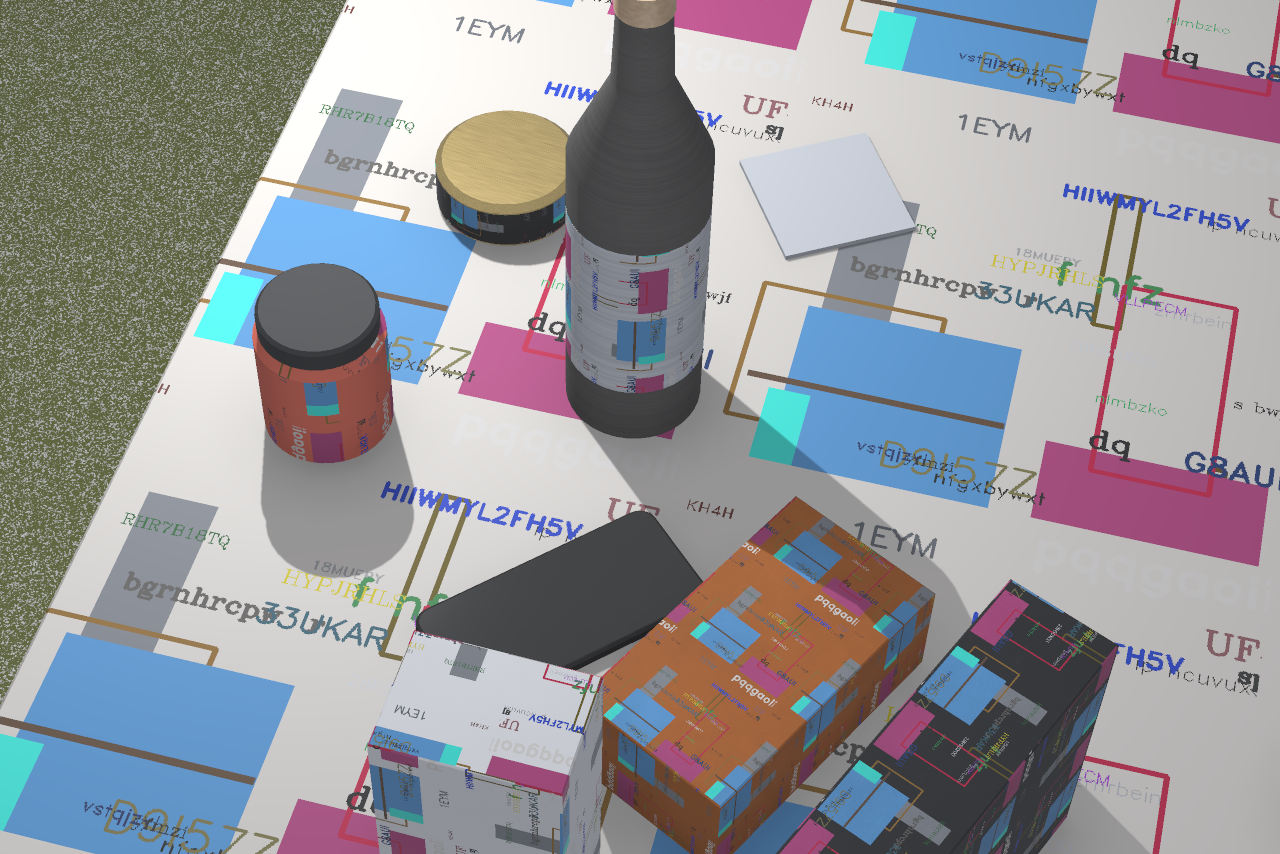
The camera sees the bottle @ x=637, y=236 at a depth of 1.28 m.
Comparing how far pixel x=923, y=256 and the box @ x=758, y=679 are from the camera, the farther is pixel x=923, y=256.
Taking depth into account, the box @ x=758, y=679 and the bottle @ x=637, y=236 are 0.23 m apart.
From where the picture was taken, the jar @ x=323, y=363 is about 1.32 m away.
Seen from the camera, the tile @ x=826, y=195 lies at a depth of 1.52 m.
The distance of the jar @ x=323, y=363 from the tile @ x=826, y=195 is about 0.36 m.
